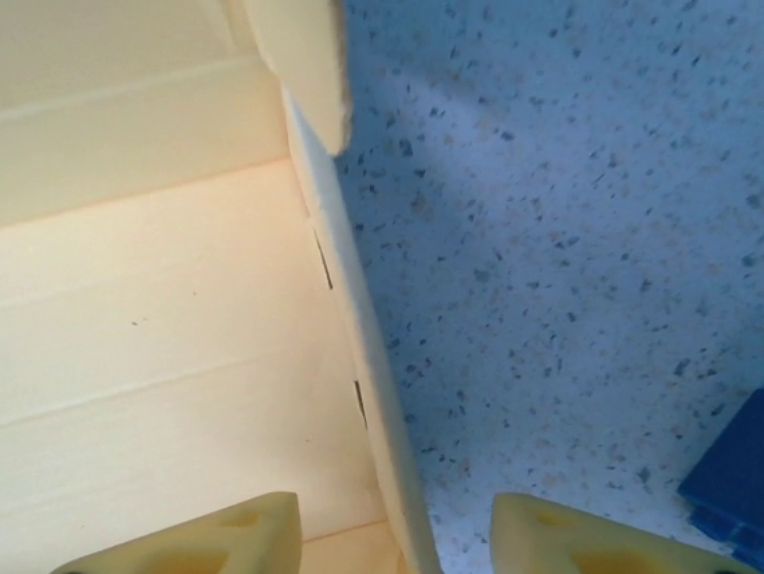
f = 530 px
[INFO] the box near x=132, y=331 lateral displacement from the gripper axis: 6.8 centimeters to the left
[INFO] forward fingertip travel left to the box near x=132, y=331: 5.2 centimeters
